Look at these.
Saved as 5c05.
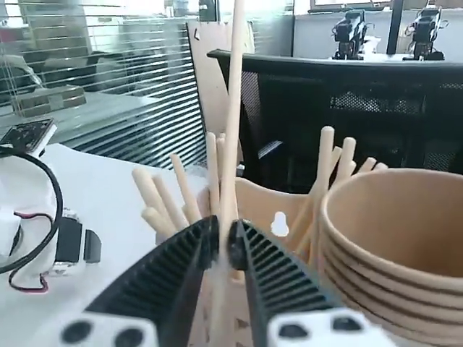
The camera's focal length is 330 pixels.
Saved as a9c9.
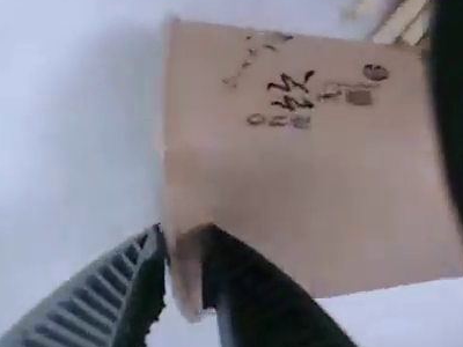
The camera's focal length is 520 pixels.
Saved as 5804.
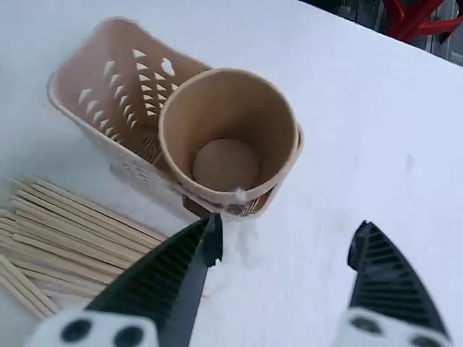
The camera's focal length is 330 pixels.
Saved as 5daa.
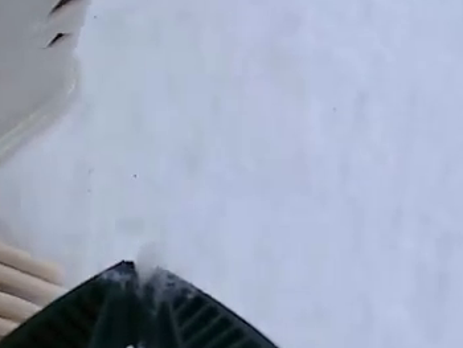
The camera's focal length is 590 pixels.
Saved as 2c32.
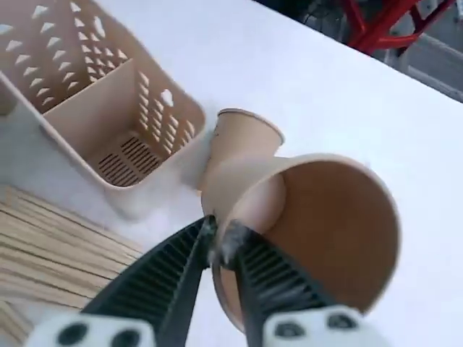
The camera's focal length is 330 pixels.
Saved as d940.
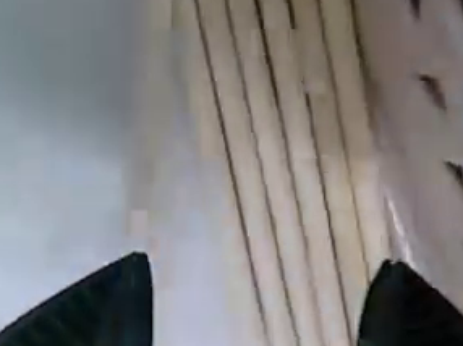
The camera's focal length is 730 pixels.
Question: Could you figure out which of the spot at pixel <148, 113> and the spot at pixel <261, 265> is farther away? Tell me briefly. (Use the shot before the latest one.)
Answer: The spot at pixel <148, 113> sits farther back.

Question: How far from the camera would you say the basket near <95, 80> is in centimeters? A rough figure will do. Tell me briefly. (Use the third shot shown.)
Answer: The camera is 26 cm from the basket near <95, 80>.

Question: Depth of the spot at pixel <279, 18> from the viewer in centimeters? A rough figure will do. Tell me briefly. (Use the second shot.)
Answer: I'd say 15 cm.

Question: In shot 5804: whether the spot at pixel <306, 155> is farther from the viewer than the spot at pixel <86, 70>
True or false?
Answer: True.

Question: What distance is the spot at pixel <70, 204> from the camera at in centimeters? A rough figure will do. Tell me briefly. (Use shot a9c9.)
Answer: Close to 16 cm.

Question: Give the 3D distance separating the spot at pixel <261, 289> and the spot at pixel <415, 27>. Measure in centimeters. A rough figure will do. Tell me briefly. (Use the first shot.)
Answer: ~99 cm

